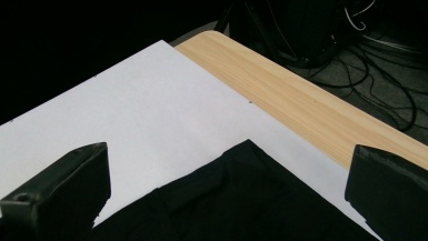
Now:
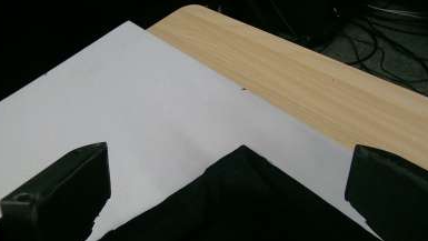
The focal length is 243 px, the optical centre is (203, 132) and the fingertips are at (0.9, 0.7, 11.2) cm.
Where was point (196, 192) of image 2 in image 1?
[216, 167]
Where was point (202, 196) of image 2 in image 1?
[220, 169]
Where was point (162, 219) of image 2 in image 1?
[193, 182]
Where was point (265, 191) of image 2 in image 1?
[261, 169]
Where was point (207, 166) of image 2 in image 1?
[224, 151]
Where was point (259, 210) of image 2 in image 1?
[257, 181]
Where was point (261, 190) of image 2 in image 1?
[259, 168]
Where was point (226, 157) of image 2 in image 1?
[237, 146]
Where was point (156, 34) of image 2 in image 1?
[182, 52]
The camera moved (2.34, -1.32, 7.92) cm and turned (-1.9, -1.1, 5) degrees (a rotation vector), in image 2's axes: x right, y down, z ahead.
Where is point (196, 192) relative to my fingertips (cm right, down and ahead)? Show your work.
In image 1: (216, 167)
Lens distortion: small
With the camera's turn undone = (216, 167) rotated by (1.9, 1.1, -5) degrees = (223, 157)
Parallax in y = 157 - 192 = -35 px
Pixels from centre = 157 - 132 = 25 px
Depth = (focal length * move down - pixels from centre * move ahead) / parallax = (243 * (-1.32) - 25 * 7.92) / (-35) = (-320.76 - 198) / (-35) = -518.76 / (-35) = 14.8 cm
Right of the camera = (x - centre x) * depth / focal length = (196 - 203) * 14.8 / 243 = -0.4 cm
Down from the camera = (y - centre y) * depth / focal length = (192 - 132) * 14.8 / 243 = 3.7 cm
From the fingertips = (right, down, depth) - fingertips = (-0.4, 3.7, 14.8) - (0.9, 0.7, 11.2) = (-1.3, 3.0, 3.6) cm
Between the fingers? no
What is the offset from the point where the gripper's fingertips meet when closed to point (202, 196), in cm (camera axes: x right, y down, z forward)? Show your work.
In image 1: (220, 169)
Lens distortion: small
With the camera's turn undone = (220, 169) rotated by (1.9, 1.1, -5) degrees = (227, 159)
Parallax in y = 159 - 196 = -37 px
Pixels from centre = 159 - 132 = 27 px
Depth = (focal length * move down - pixels from centre * move ahead) / parallax = (243 * (-1.32) - 27 * 7.92) / (-37) = (-320.76 - 213.84) / (-37) = -534.6 / (-37) = 14.4 cm
Right of the camera = (x - centre x) * depth / focal length = (202 - 203) * 14.4 / 243 = -0.1 cm
Down from the camera = (y - centre y) * depth / focal length = (196 - 132) * 14.4 / 243 = 3.8 cm
From the fingertips = (right, down, depth) - fingertips = (-0.1, 3.8, 14.4) - (0.9, 0.7, 11.2) = (-1.0, 3.1, 3.2) cm
Between the fingers? no
